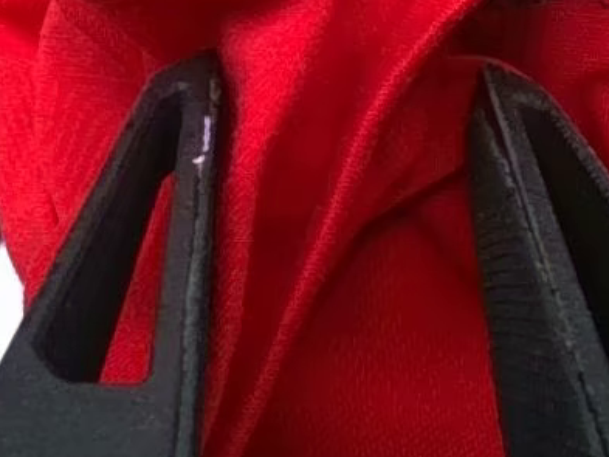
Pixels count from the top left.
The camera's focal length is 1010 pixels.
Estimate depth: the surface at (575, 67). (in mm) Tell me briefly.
The camera sees the surface at (575, 67) at a depth of 123 millimeters.
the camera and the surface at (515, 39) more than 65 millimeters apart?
yes
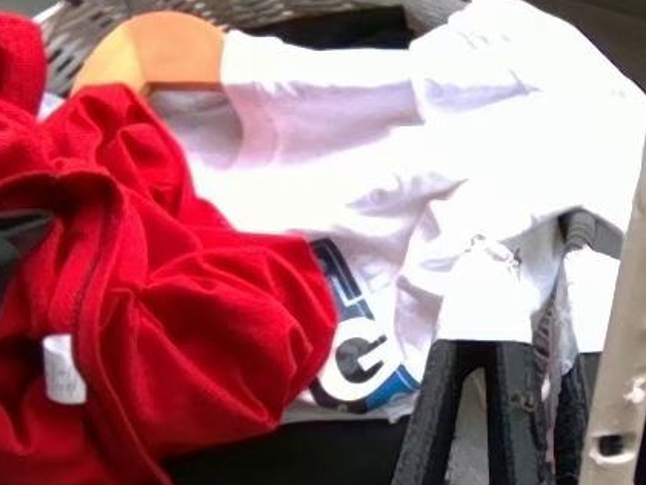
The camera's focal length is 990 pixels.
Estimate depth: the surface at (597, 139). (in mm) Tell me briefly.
The camera sees the surface at (597, 139) at a depth of 451 millimeters.
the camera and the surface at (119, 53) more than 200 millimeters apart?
yes
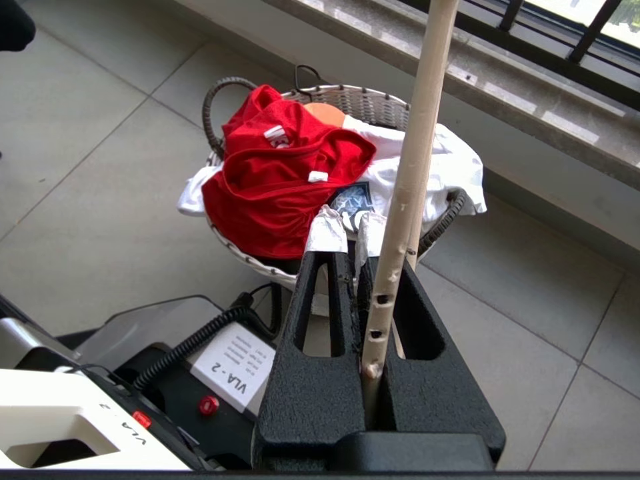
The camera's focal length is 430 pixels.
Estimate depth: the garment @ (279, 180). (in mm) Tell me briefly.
The camera sees the garment @ (279, 180) at a depth of 575 millimeters.
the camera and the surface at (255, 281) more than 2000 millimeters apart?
no
